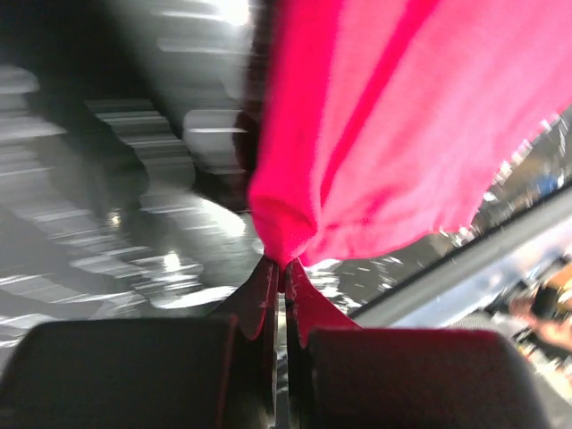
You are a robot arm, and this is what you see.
Find the distance between pixel (45, 116) and the camera. Answer in m. Just the number.
Answer:
0.080
What's the camera's distance to pixel (462, 361)? Answer in m. Just the number.
Answer:
0.031
What depth does the camera see pixel (193, 80) at? Answer in m. Just the number.
Answer:
0.090
Check whether pixel (83, 186) lies at a greater depth than pixel (454, 220).
Answer:
No.
